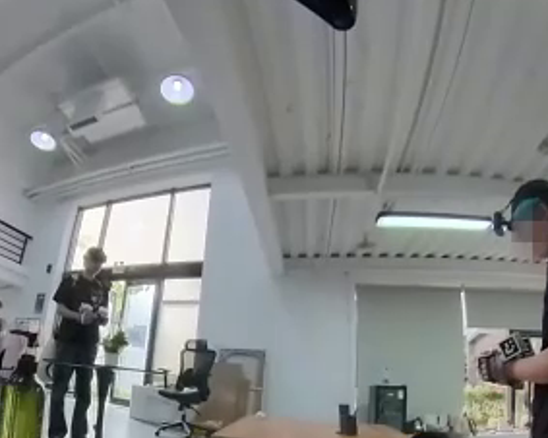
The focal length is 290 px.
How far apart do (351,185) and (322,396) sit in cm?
274.5

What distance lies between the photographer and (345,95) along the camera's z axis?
240.1 cm

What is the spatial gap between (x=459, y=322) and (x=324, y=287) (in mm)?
2113

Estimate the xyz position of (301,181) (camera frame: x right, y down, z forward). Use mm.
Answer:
(268, -374, 3066)

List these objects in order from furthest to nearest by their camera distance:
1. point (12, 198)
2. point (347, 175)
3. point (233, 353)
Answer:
1. point (12, 198)
2. point (233, 353)
3. point (347, 175)

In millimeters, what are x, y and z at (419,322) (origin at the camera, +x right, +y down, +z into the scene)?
(2183, 1372, 4064)

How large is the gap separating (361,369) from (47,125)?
689.5cm

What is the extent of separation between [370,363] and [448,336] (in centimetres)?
125.3

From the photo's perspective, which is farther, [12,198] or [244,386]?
[12,198]

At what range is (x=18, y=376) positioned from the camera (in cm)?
22.0

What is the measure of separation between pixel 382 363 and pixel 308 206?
7.859ft

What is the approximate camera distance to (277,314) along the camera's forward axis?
417.9 cm

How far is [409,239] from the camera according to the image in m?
4.03

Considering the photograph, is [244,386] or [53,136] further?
[53,136]

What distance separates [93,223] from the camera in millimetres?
5555

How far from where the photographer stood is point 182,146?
507.7 cm

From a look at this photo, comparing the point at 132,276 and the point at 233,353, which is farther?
the point at 132,276

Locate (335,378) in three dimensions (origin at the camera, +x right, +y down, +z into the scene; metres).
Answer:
(0.950, 2.125, 3.679)

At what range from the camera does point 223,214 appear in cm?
514.6

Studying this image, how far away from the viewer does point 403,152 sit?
278.4 centimetres

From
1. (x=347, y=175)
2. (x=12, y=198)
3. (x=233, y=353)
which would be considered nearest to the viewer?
(x=347, y=175)

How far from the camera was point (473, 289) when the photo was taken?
4235 mm

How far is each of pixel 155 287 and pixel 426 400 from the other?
15.341 ft
